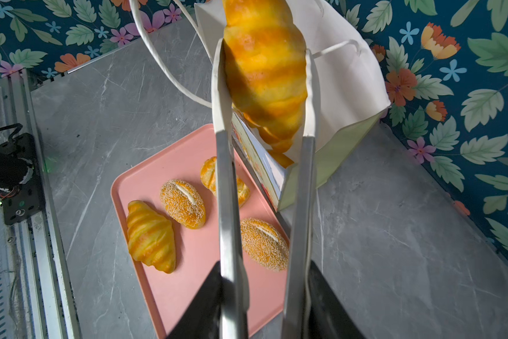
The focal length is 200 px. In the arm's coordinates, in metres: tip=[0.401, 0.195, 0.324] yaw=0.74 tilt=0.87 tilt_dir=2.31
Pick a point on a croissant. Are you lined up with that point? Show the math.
Croissant: pixel (150, 227)
Going straight down, the gripper lands at: (262, 254)
Gap right in the picture ≈ -0.204 m
Gap up in the picture ≈ 0.043 m
Picture right, in the arm's axes = (cos(yaw), sin(yaw)) = (cos(0.74), sin(0.74)) = (0.738, 0.674)
Picture up, in the arm's axes = (-sin(yaw), cos(yaw)) = (-0.674, 0.738)
Move = gap right × picture right + gap up × picture up = -0.204 × (0.738, 0.674) + 0.043 × (-0.674, 0.738) = (-0.180, -0.106) m
Target = tip + move = (0.401, 0.195) + (-0.180, -0.106) = (0.221, 0.089) m
Distance to move = √((-0.180)² + (-0.106)²) = 0.209 m
Lined up (within 0.02 m)? 0.209 ≥ 0.02, so no
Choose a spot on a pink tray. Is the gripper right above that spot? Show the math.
Pink tray: pixel (169, 291)
Going straight down, the gripper lands at: (262, 254)
Gap right in the picture ≈ -0.173 m
Gap up in the picture ≈ -0.057 m
Picture right, in the arm's axes = (cos(yaw), sin(yaw)) = (cos(0.74), sin(0.74)) = (0.738, 0.674)
Picture up, in the arm's axes = (-sin(yaw), cos(yaw)) = (-0.674, 0.738)
Move = gap right × picture right + gap up × picture up = -0.173 × (0.738, 0.674) + (-0.057) × (-0.674, 0.738) = (-0.089, -0.159) m
Target = tip + move = (0.401, 0.195) + (-0.089, -0.159) = (0.312, 0.036) m
Distance to move = √((-0.089)² + (-0.159)²) = 0.182 m
Lined up (within 0.02 m)? 0.182 ≥ 0.02, so no
